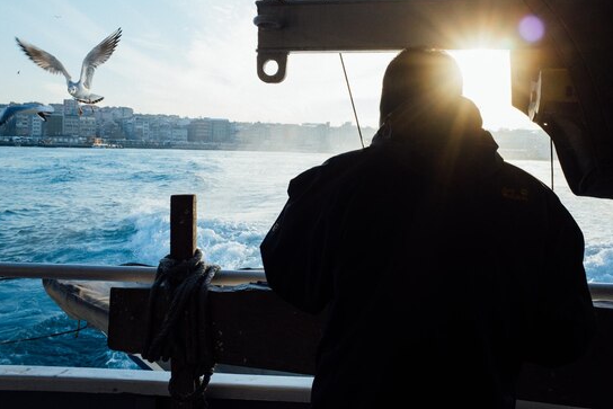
depth of the seagull in flight at <86, 67>
1) 433 cm 2) 201 cm
1
